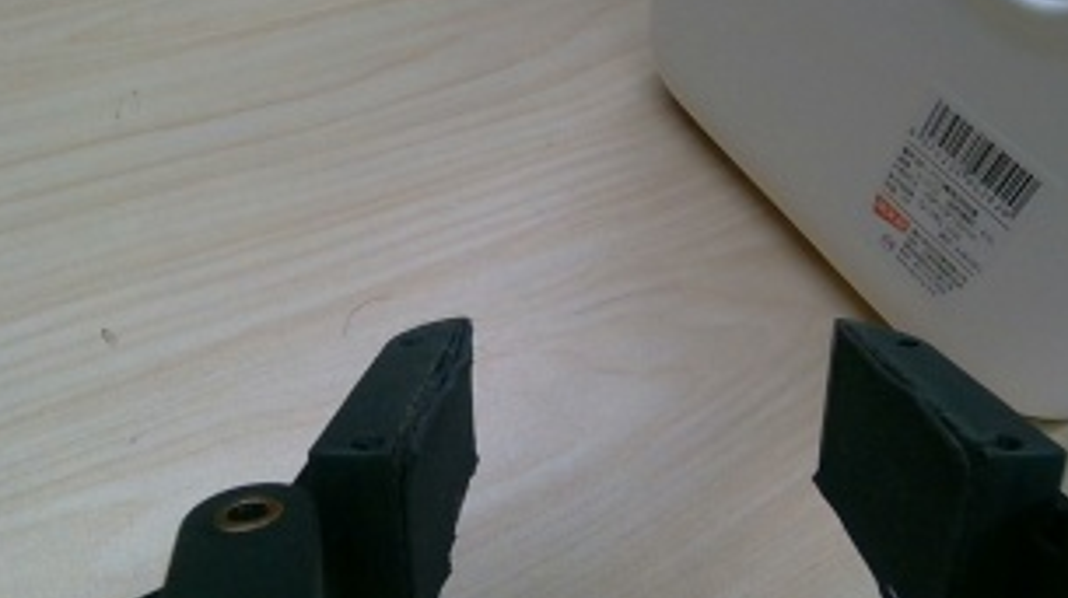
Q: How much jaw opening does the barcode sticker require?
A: 0.026 m
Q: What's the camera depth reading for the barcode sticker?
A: 0.143 m
